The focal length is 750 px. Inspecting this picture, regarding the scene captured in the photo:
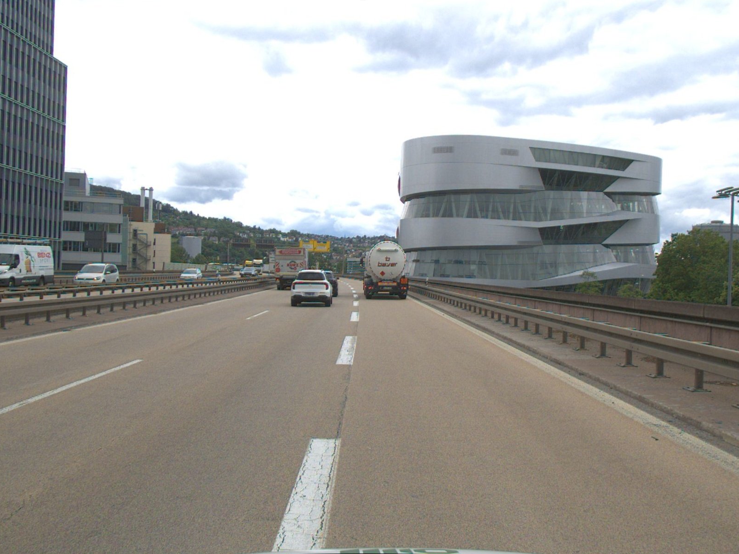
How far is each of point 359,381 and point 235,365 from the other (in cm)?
263

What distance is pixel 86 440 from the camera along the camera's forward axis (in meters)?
6.81

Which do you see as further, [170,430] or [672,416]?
[672,416]

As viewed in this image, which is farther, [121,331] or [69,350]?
[121,331]

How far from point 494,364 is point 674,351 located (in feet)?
11.9

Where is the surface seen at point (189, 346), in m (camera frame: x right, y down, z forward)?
(-3.72, 1.37, 15.34)

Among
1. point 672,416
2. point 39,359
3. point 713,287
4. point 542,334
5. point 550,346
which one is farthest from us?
point 713,287

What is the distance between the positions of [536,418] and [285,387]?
3.58m

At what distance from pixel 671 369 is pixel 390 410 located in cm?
558

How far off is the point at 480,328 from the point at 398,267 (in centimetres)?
2284

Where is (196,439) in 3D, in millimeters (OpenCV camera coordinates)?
(-1599, 1438, 6897)

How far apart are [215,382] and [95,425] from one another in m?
3.12

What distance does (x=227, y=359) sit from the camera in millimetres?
13312

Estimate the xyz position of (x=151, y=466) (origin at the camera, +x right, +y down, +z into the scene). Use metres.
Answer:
(-1.72, 1.43, 5.88)

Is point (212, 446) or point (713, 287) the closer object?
point (212, 446)

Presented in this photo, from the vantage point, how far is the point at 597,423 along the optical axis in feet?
26.0

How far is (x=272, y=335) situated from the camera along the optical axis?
725 inches

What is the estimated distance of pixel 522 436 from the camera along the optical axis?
7219mm

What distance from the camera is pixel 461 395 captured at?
966cm

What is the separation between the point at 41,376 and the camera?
1099 centimetres

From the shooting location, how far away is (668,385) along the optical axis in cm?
1016

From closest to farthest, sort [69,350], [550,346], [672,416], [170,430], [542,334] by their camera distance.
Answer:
[170,430] < [672,416] < [69,350] < [550,346] < [542,334]

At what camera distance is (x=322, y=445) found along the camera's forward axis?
6832mm
